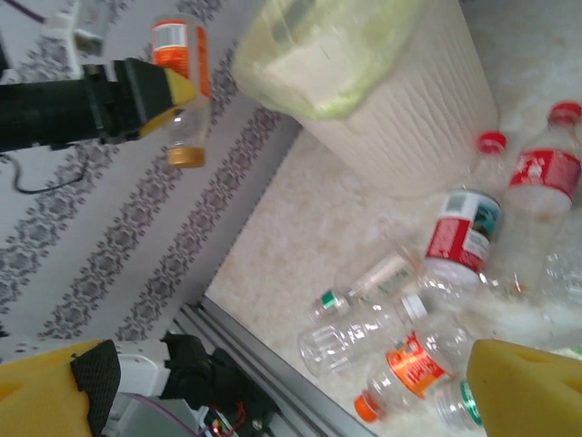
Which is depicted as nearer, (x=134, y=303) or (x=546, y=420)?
(x=546, y=420)

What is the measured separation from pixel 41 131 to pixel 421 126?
15.56 inches

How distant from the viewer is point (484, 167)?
1.572 ft

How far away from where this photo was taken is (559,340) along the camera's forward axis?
1.111 ft

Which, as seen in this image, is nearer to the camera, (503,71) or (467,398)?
(467,398)

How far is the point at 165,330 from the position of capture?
83.7cm

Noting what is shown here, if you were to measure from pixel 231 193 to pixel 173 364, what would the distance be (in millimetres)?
478

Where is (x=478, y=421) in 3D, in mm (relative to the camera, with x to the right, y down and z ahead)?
(169, 179, 318)

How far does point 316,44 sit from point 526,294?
1.091 feet

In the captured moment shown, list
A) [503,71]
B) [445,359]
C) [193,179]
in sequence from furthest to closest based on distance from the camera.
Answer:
[193,179], [503,71], [445,359]

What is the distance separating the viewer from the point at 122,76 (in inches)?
12.66

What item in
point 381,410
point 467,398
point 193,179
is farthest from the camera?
point 193,179

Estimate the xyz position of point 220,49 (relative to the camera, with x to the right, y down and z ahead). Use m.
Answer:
(-0.160, -0.390, 0.804)

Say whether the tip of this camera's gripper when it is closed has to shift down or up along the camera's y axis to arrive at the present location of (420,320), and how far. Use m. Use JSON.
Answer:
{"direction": "down", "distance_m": 0.081}

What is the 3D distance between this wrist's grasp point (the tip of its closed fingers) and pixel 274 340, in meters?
0.525

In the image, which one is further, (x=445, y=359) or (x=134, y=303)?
(x=134, y=303)

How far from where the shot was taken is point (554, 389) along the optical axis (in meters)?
0.065

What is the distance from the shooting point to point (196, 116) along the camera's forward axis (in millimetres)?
378

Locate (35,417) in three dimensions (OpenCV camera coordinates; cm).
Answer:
(-4.7, 3.6, 6.5)

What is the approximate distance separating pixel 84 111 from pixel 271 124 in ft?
2.048

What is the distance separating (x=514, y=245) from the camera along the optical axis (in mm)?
400

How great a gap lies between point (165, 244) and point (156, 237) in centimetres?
2.6

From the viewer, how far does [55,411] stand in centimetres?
7.0

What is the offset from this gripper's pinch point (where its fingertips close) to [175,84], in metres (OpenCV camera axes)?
(-0.112, -0.169, 0.250)

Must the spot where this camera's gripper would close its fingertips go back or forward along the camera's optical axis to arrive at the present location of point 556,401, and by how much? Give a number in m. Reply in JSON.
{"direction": "back", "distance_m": 0.029}

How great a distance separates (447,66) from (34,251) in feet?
2.435

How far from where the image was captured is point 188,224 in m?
0.829
